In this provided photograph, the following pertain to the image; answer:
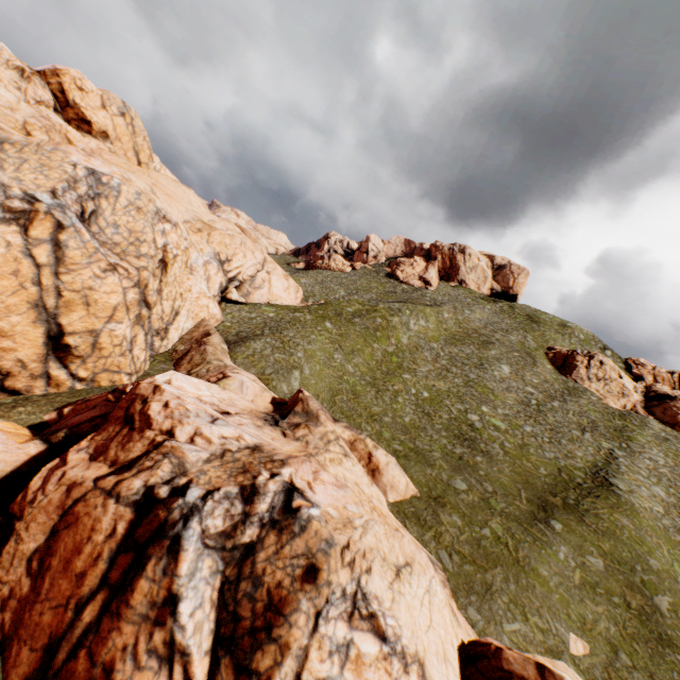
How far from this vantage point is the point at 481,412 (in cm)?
3875

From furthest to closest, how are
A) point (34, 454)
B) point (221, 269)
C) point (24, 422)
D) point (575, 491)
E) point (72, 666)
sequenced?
point (221, 269) → point (575, 491) → point (24, 422) → point (34, 454) → point (72, 666)

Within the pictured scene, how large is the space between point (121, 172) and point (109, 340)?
1263cm

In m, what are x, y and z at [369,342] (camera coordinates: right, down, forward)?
(3.84, 0.35, 44.66)

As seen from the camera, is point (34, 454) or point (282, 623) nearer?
point (282, 623)

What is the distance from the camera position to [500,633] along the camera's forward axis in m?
15.5

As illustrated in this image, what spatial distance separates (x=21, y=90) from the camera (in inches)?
1292

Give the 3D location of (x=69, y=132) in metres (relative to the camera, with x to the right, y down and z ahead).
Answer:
(-26.15, -20.08, 32.88)

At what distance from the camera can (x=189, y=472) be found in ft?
41.6

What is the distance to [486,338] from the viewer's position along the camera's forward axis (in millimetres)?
61219

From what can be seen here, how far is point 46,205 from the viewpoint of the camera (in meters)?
19.4

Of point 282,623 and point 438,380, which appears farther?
point 438,380

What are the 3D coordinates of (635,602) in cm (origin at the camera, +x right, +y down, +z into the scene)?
(1656, 1472, 1903)

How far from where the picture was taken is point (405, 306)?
5619cm

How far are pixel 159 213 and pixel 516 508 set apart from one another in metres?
34.6

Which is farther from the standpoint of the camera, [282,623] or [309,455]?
[309,455]

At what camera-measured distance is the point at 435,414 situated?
3619 centimetres

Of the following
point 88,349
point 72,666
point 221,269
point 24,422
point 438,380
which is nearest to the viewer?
point 72,666

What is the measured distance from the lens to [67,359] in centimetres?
2227

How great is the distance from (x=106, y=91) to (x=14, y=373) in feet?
135

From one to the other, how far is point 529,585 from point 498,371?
1399 inches

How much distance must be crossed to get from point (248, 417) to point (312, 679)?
48.5 ft

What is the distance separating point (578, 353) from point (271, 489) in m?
64.5
